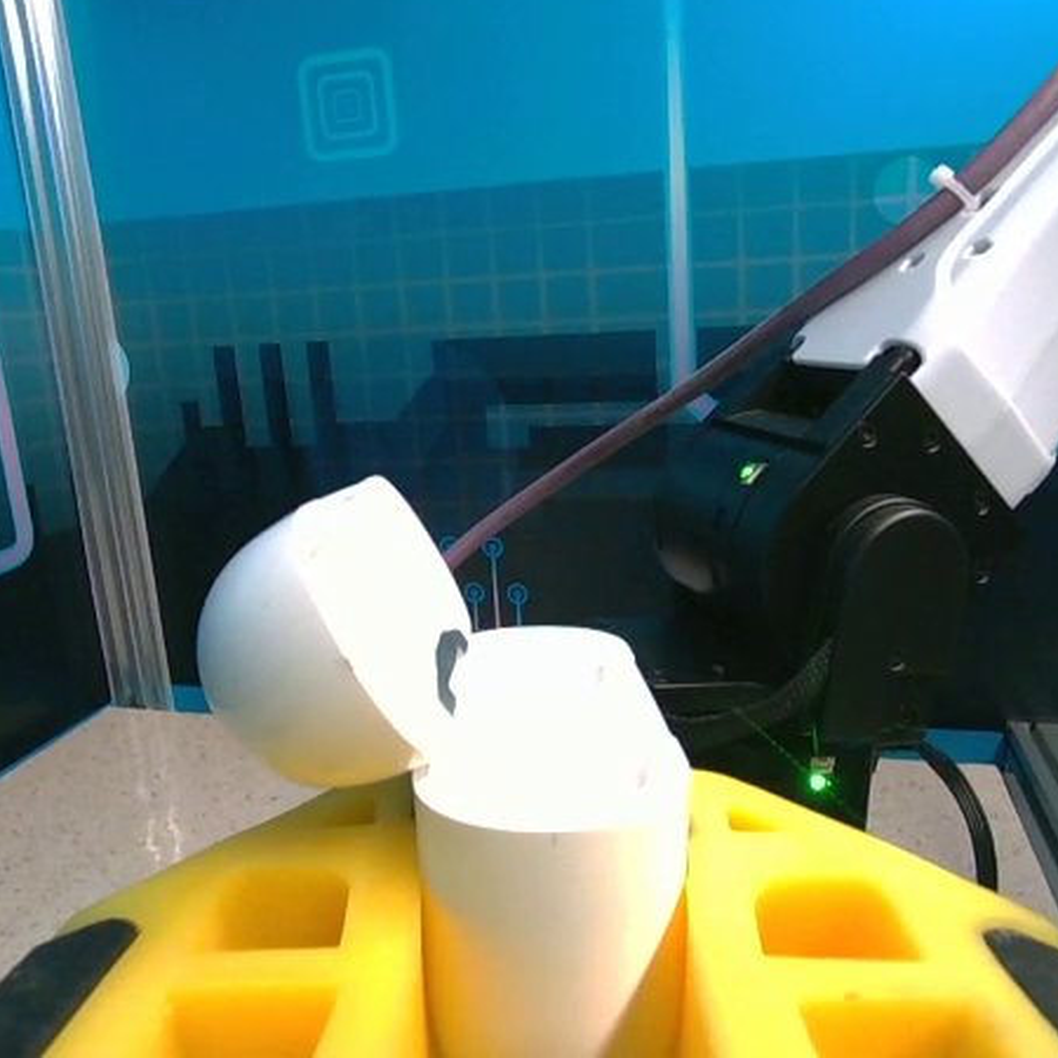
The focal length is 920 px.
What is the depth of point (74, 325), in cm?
75.3
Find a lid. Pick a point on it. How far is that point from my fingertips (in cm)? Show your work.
Where the fingertips would meet: pixel (555, 828), depth: about 9.3 cm
Lid: pixel (337, 621), depth: about 6.7 cm
Ahead = object depth - fingertip depth = 6.7 - 9.3 = -2.6 cm
Right of the fingertips: about -1.6 cm
Down from the fingertips: about -2.5 cm
Distance = sqrt(ahead^2 + right^2 + down^2) = sqrt((-2.6)^2 + (-1.6)^2 + (-2.5)^2) = 3.9 cm
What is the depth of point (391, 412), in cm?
73.3
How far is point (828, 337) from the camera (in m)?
0.247
